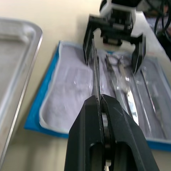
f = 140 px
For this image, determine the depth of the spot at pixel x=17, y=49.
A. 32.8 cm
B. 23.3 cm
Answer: B
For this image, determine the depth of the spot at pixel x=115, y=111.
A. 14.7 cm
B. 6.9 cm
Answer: B
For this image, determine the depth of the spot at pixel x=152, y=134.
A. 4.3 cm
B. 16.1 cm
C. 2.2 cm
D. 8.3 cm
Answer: B
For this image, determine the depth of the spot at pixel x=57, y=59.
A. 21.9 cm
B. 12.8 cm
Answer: A
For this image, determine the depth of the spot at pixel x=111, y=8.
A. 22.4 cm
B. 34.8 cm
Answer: A
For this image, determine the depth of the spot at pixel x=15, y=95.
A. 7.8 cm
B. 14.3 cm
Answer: B
